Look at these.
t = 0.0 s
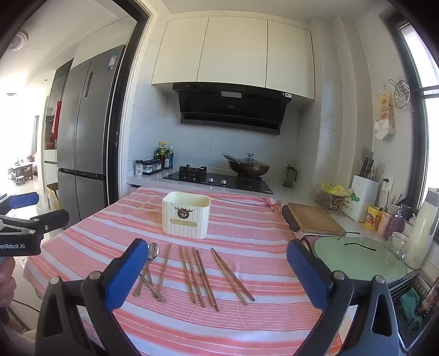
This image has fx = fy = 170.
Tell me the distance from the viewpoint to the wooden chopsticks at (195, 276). Around 0.388 meters.
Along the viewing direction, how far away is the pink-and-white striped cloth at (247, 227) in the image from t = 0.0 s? The camera is 0.696 meters from the pink-and-white striped cloth at (247, 227) in the image from t = 0.0 s.
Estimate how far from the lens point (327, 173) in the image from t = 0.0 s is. Around 0.968 meters.
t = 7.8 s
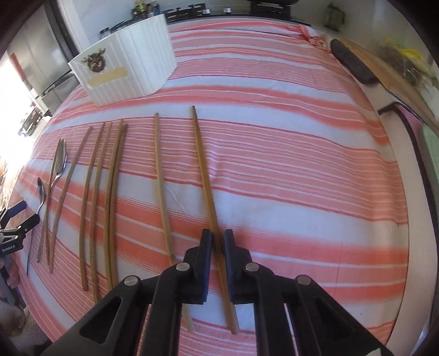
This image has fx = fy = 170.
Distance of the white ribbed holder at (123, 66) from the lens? The depth is 0.178 meters.
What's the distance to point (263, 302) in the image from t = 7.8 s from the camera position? Point (263, 302) in the image from t = 7.8 s sits about 0.054 meters away.
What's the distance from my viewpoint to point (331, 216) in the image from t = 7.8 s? 0.119 meters or so.
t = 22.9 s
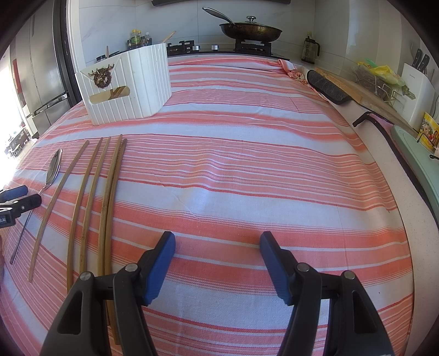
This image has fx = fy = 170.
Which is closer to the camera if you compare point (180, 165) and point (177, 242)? It's point (177, 242).
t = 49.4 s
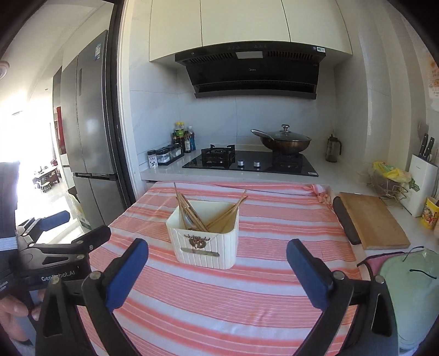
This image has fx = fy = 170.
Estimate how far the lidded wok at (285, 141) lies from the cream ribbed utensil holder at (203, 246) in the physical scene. I'd say 0.700 meters.
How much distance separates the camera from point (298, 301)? 0.281 meters from the camera.
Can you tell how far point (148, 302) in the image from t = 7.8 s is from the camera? Its depth is about 0.063 meters.
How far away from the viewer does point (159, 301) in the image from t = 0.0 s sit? Depth: 0.292 meters.
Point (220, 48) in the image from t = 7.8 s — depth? Approximately 0.280 meters.
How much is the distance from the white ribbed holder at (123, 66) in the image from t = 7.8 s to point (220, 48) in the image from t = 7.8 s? I'd say 0.222 meters.
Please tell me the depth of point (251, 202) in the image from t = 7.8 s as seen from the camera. 0.133 meters, roughly.
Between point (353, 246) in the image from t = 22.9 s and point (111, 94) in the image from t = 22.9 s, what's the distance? Straight line: 0.378 meters.
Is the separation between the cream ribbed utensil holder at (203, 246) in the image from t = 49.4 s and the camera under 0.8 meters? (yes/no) Yes
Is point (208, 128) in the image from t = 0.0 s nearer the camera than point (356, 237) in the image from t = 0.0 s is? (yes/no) No
